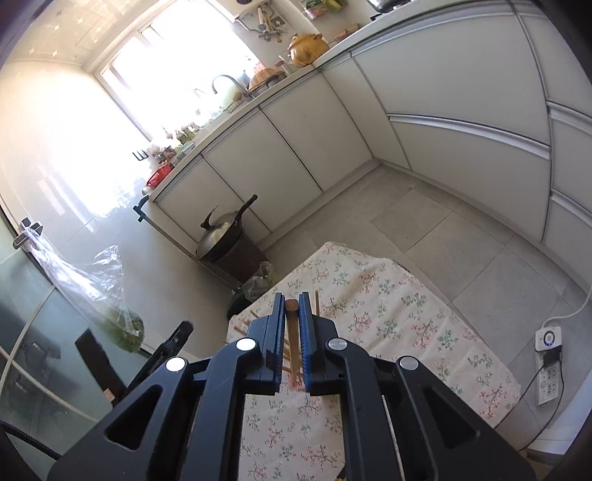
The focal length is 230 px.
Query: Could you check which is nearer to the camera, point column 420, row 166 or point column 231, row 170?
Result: Point column 420, row 166.
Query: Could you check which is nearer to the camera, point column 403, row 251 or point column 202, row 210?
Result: Point column 403, row 251.
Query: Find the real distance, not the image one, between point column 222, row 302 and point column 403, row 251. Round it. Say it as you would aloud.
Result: Ninety-six centimetres.
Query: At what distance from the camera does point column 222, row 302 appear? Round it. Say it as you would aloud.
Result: One hundred twenty centimetres.
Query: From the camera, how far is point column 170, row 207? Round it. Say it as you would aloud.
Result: One hundred twenty centimetres.
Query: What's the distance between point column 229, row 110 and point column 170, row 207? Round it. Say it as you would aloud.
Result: Seventy-eight centimetres.
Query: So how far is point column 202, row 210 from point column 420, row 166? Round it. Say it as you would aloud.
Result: One hundred eighteen centimetres.
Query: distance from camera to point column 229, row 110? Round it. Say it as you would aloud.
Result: One hundred thirty-six centimetres.
